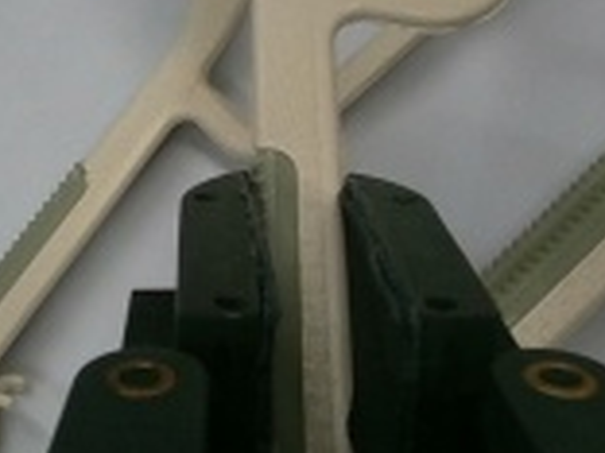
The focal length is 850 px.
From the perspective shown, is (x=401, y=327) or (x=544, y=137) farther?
(x=544, y=137)

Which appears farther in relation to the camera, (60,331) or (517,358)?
(60,331)

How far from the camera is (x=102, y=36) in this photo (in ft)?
0.602

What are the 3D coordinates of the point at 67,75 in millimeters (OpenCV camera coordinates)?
(-52, -33, 182)

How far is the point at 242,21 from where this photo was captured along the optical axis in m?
0.178

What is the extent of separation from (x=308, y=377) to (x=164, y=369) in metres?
0.022

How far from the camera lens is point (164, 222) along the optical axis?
0.544 feet

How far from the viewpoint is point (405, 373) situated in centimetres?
7.6

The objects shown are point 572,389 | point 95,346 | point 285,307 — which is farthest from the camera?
point 95,346

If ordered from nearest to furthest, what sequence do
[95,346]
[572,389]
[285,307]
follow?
[572,389]
[285,307]
[95,346]

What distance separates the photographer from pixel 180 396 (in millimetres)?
67

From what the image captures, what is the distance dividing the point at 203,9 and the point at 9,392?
8.8cm

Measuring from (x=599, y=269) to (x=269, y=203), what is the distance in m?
0.075

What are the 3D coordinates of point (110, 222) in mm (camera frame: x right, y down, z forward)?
(-39, -1, 167)

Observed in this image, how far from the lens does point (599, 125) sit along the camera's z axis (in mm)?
159

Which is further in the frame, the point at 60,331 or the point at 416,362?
the point at 60,331

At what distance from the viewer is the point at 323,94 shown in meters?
0.102

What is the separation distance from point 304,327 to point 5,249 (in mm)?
100

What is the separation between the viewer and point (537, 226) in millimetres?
154

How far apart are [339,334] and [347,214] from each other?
0.54 inches

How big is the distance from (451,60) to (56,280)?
8.9 centimetres

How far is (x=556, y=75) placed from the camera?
0.164 m

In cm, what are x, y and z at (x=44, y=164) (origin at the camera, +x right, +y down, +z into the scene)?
(-5.5, -1.3, 17.5)
